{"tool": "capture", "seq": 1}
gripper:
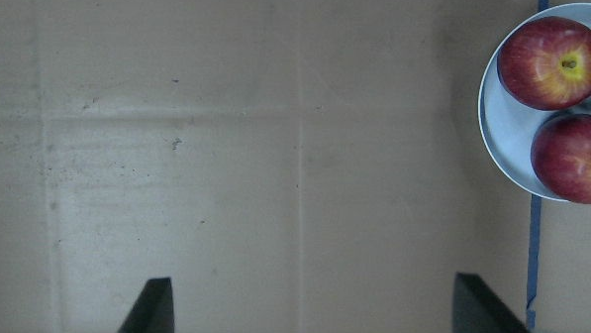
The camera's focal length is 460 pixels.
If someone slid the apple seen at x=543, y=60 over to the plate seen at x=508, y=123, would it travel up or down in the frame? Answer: down
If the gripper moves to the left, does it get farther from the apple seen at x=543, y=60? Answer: yes
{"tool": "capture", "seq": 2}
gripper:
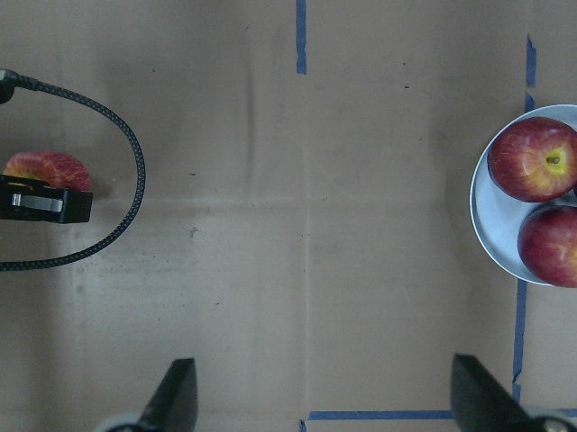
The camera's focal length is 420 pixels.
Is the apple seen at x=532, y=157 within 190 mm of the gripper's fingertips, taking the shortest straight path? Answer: no
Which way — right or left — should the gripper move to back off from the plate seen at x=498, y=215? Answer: left
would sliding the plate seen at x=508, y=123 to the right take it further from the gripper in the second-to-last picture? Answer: yes
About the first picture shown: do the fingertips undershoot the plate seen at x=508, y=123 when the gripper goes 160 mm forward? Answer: yes
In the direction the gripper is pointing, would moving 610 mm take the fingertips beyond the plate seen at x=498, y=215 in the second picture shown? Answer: yes
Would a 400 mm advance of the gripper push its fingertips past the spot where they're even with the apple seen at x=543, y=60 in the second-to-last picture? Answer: yes
